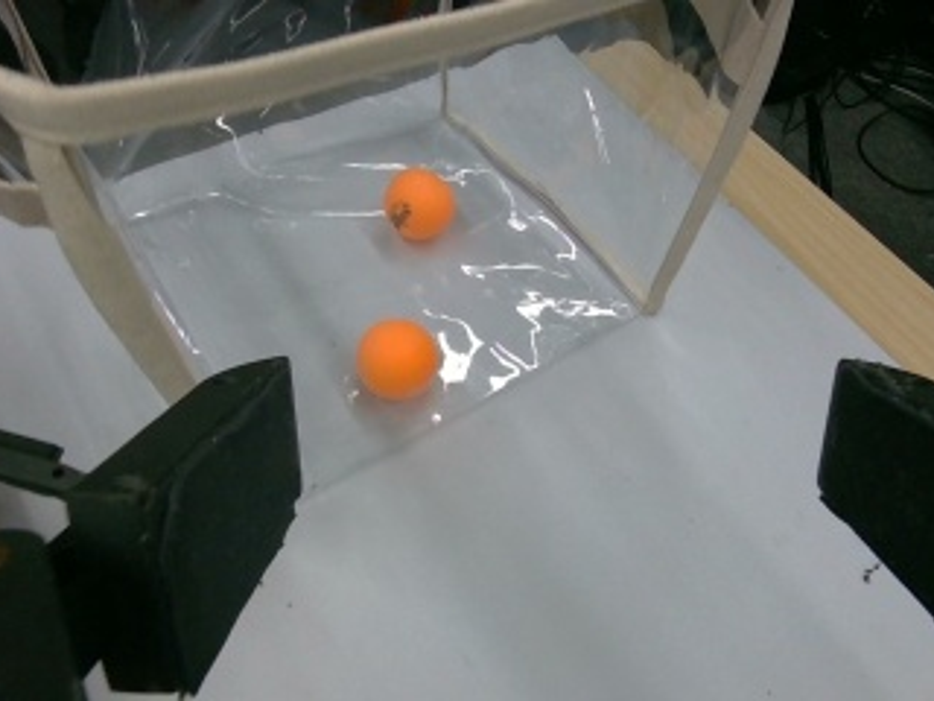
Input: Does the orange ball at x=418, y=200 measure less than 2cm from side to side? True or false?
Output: false
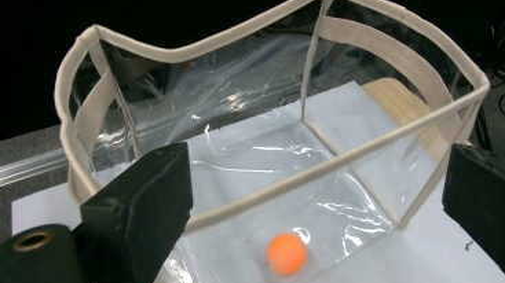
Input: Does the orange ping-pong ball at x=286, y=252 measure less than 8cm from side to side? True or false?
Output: true
